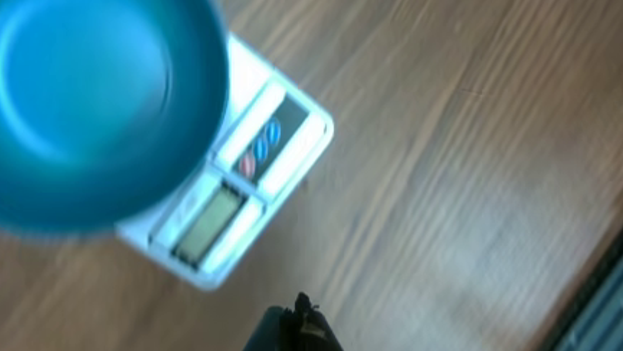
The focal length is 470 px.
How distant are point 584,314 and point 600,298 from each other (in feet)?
0.06

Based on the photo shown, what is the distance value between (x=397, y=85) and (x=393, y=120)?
2.7 centimetres

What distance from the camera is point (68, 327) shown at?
13.29 inches

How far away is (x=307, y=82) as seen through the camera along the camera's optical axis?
0.35 m

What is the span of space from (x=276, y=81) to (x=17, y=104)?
0.539 ft

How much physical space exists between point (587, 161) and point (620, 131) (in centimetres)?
4.0

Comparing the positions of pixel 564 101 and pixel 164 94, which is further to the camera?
pixel 564 101

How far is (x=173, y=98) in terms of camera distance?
296mm

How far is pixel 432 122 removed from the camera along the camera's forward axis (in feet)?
1.22

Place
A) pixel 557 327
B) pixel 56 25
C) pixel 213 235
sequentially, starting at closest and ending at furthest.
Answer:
pixel 56 25 < pixel 213 235 < pixel 557 327

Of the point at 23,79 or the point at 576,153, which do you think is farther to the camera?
the point at 576,153

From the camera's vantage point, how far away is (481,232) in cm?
39.4

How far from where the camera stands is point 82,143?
0.954 ft

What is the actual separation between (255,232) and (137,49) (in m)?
0.15

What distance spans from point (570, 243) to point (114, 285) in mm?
377

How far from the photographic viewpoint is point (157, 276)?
34.6 centimetres

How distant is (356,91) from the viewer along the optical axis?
0.36 meters

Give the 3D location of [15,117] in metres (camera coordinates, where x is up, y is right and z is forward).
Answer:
(0.036, -0.181, 0.278)

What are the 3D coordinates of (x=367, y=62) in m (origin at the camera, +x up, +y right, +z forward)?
(0.086, 0.042, 0.356)

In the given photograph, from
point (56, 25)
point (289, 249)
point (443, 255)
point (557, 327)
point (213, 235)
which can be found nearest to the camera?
point (56, 25)

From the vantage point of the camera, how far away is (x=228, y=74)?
247 millimetres

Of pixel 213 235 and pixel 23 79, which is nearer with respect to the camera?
pixel 23 79

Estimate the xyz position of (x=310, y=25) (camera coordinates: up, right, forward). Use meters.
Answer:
(0.112, -0.001, 0.344)
